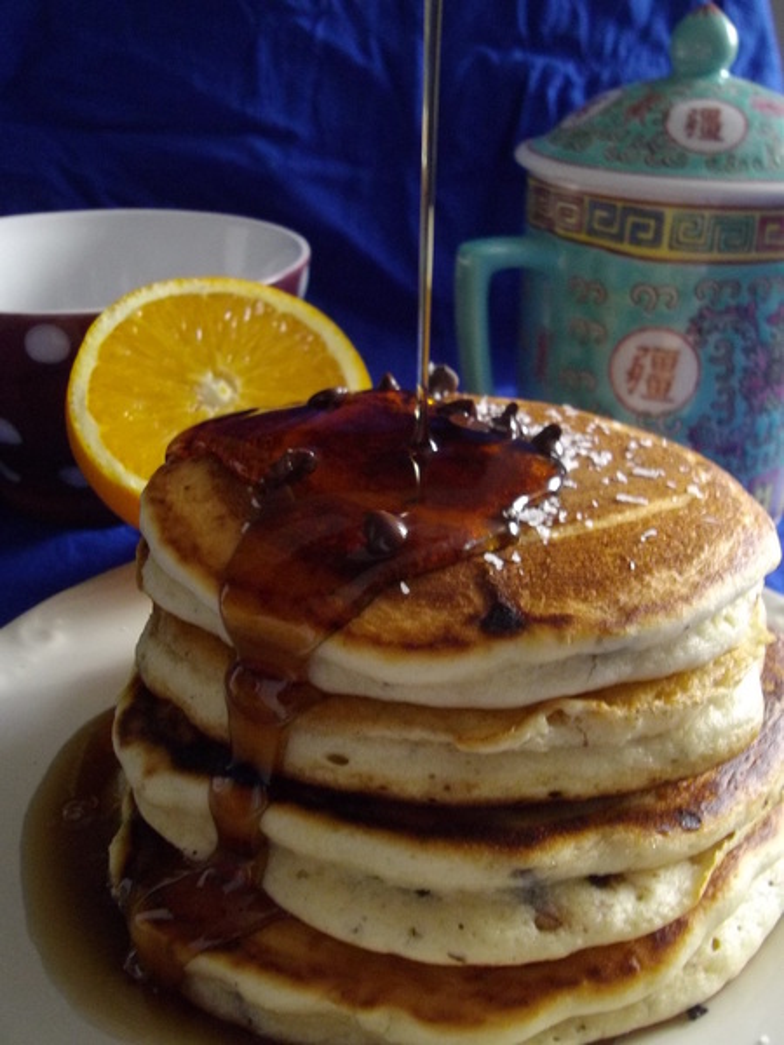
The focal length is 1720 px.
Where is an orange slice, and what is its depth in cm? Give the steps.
Location: (192, 371)
Opposite edges: (67, 424), (324, 316)
Span in pixels = sqrt((324 - 67)^2 + (424 - 316)^2) = 279 px
Actual span: about 6.8 cm
Distance = focal length * actual span / span in pixels = 1720 * 6.8 / 279 = 41.9 cm
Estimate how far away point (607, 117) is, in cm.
44.9
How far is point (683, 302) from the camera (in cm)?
44.2
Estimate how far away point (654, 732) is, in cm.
28.2
